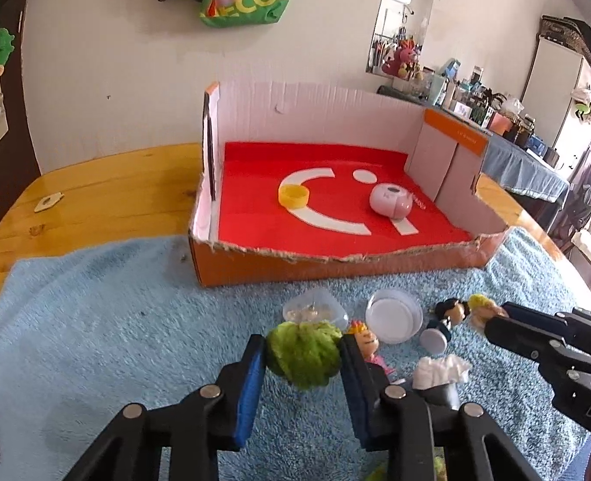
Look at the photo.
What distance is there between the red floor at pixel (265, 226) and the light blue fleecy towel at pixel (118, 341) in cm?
Approximately 15.2 centimetres.

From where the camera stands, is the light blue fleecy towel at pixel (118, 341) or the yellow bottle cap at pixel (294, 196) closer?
The light blue fleecy towel.

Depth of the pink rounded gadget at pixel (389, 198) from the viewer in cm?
Approximately 25.6 centimetres.

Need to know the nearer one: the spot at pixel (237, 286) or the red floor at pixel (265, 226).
The spot at pixel (237, 286).

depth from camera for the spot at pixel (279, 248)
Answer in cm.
Approximately 21.2 centimetres.

